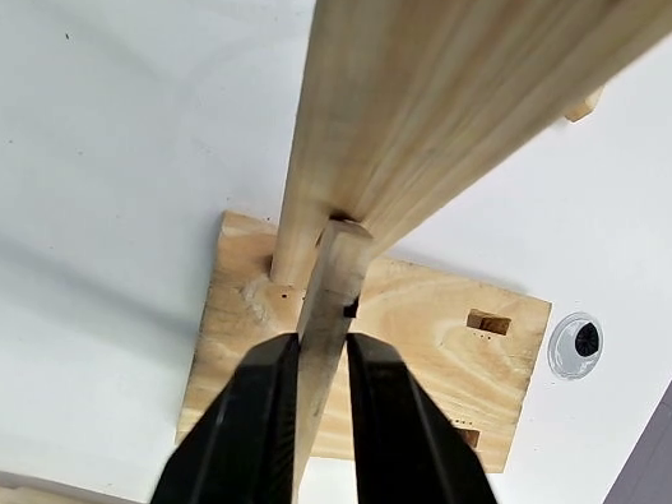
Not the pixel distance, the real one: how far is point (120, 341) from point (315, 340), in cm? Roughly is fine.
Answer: Between point (120, 341) and point (315, 340), the distance is 15 cm.
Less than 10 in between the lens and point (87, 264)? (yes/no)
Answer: Yes.
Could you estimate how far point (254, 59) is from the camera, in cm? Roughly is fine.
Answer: Point (254, 59) appears at a camera distance of 21 cm.
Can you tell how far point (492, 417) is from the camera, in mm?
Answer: Point (492, 417) appears at a camera distance of 227 mm.
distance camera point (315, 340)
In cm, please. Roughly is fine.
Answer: The distance between the lens and point (315, 340) is 10 cm.
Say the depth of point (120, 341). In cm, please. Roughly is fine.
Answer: Seen from the camera, point (120, 341) lies at a depth of 20 cm.
